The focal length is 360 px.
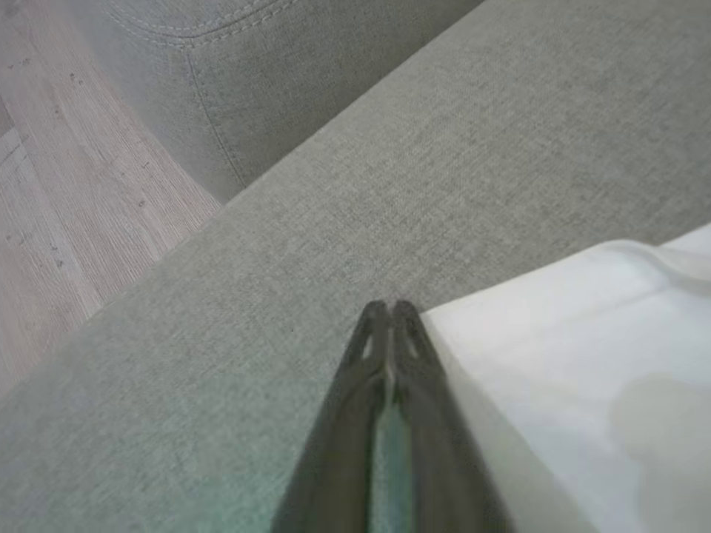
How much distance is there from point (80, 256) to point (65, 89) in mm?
351

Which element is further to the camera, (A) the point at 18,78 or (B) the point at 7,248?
(A) the point at 18,78

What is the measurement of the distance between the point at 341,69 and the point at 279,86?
1.62 inches

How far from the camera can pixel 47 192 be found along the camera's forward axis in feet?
2.13

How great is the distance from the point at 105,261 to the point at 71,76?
40.6 centimetres

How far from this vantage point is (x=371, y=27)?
23.1cm

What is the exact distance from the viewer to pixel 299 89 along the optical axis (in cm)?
23.6

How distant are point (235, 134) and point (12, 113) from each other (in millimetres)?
773

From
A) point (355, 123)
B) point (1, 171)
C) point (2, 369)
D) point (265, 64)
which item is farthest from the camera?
point (1, 171)

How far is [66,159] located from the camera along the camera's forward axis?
661 millimetres

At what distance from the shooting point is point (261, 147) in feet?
0.84

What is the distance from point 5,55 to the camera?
0.78 meters

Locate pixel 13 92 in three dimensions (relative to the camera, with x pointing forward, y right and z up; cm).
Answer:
(74.0, -66.9, 34.2)

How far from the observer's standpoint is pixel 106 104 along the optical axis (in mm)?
677

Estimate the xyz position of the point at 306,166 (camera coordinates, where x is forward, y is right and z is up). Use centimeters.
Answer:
(14.3, -1.8, 3.9)

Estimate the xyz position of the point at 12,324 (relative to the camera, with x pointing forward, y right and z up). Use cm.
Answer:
(59.1, -54.1, -9.2)

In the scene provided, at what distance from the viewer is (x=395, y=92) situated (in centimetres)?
15.0

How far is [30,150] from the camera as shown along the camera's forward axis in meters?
0.69

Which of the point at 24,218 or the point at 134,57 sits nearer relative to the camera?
the point at 134,57

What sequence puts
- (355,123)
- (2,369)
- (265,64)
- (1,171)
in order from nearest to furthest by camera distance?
1. (355,123)
2. (265,64)
3. (2,369)
4. (1,171)

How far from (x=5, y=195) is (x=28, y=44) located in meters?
0.35

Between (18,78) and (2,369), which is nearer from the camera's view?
(2,369)

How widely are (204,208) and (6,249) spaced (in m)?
0.37
